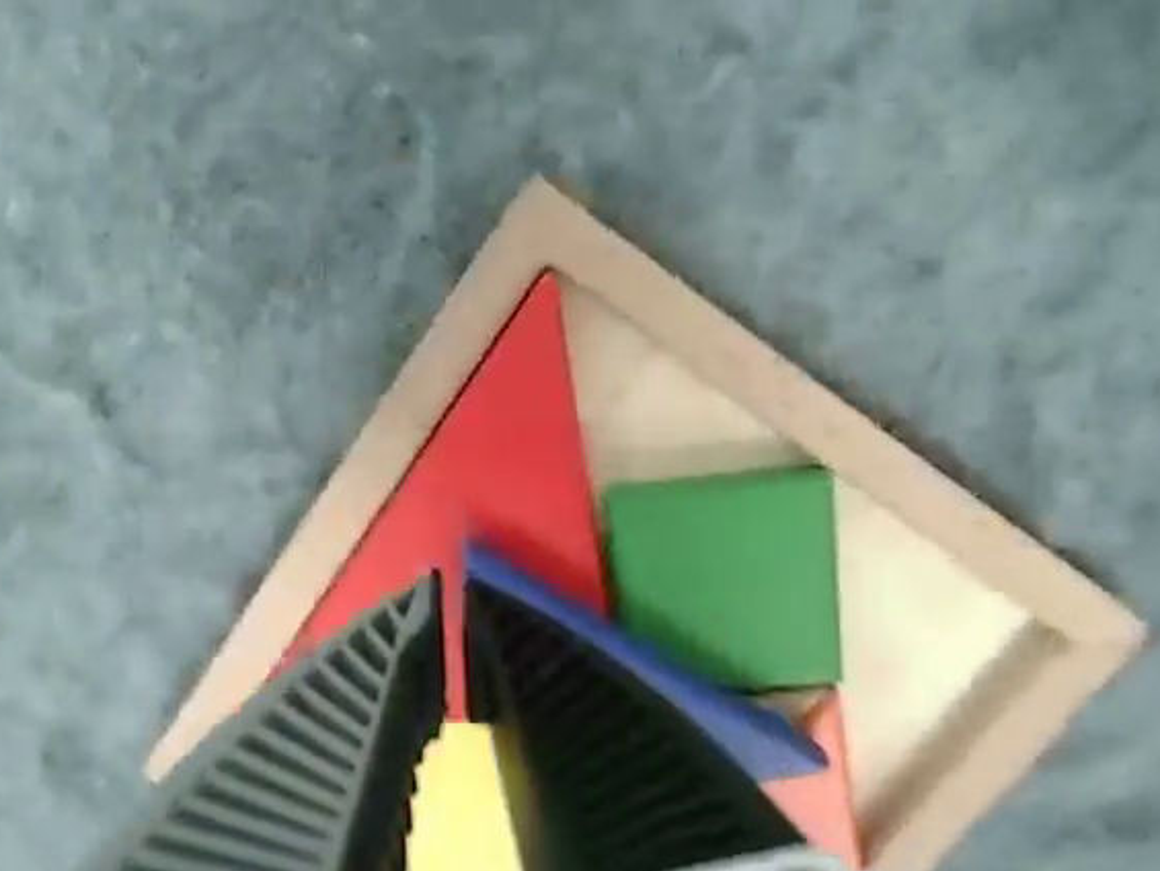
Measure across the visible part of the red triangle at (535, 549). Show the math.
True size ≈ 3.8 cm
Edges: (410, 465), (605, 596)
Apparent size = √((605 − 410)² + (596 − 465)²) = 235 px
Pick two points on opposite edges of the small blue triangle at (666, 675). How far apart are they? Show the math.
True size ≈ 6.0 cm
Edges: (490, 550), (805, 773)
Apparent size = √((805 − 490)² + (773 − 550)²) = 386 px
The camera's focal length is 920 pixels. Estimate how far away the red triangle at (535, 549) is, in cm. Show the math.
Depth = focal length × true size ÷ apparent size = 920 × 3.8 ÷ 235 = 14.9 cm
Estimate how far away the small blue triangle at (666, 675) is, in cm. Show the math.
Depth = focal length × true size ÷ apparent size = 920 × 6.0 ÷ 386 = 14.3 cm
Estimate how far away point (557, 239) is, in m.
0.14
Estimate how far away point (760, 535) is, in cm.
14.7
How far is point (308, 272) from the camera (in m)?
0.15
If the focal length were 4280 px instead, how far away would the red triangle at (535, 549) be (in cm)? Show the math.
Depth = focal length × true size ÷ apparent size = 4280 × 3.8 ÷ 235 = 69.2 cm
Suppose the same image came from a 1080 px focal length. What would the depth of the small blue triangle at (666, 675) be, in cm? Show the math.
Depth = focal length × true size ÷ apparent size = 1080 × 6.0 ÷ 386 = 16.8 cm
